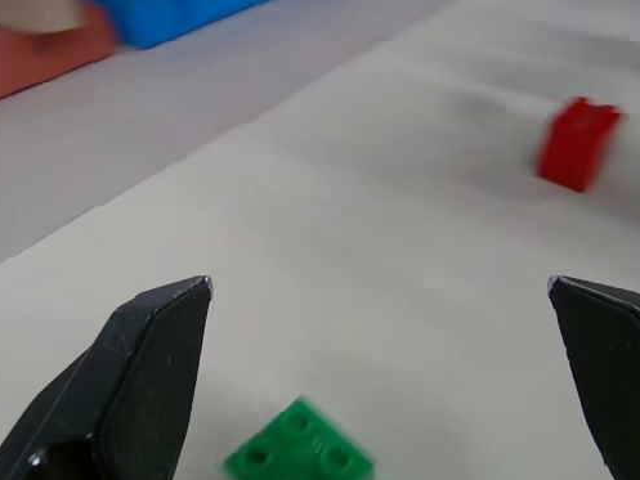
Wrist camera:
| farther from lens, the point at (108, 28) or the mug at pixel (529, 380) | mug not visible |
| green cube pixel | (301, 476) |
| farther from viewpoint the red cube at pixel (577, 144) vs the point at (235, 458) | red cube at pixel (577, 144) |
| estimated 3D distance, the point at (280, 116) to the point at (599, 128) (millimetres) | 200 |
